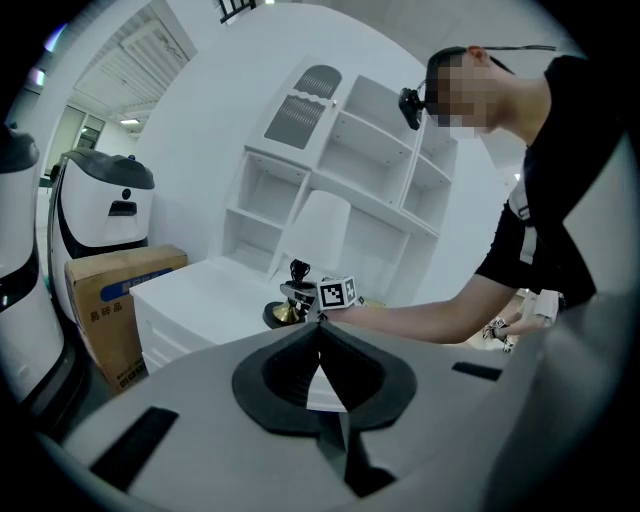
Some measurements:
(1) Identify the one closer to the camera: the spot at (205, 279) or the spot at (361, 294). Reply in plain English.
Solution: The spot at (205, 279), I think.
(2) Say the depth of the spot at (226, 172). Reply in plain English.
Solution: I'd estimate 0.741 metres.
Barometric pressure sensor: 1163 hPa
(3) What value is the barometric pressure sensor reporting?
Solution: The barometric pressure sensor reports 1163 hPa.
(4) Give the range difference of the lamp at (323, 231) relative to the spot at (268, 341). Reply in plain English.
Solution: Something like 0.262 metres.
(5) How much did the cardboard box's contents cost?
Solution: Can't tell from the photo.
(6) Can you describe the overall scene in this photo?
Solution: A person in a black top, wearing a device strapped to the head, reaches toward a white piece of furniture in a bright room. White shelving stands against the wall behind it, and a cardboard box and tall white-and-black machines are on the left. The gripper's dark jaws are in the foreground.
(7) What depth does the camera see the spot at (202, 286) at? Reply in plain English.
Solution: I'd say 0.403 metres.
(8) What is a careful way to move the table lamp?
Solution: Hold it by its base or stem, not the shade.
